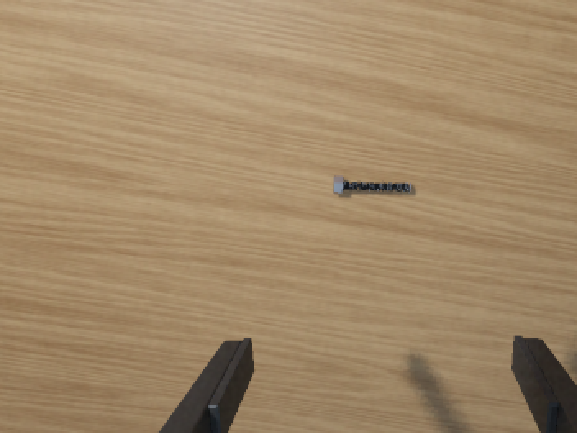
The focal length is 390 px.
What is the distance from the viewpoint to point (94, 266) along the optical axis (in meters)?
0.27

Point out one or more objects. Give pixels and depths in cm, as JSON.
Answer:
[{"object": "bolt", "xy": [366, 186], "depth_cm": 21.5}]

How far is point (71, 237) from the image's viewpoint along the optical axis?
0.887 ft

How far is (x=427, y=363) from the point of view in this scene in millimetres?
252

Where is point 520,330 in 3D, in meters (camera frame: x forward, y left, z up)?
(0.231, -0.150, -0.072)

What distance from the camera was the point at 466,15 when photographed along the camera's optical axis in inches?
7.03

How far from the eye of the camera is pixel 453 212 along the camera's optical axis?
0.22 meters

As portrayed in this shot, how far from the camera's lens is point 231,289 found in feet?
0.86

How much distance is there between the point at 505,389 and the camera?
0.810ft

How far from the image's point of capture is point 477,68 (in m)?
0.19
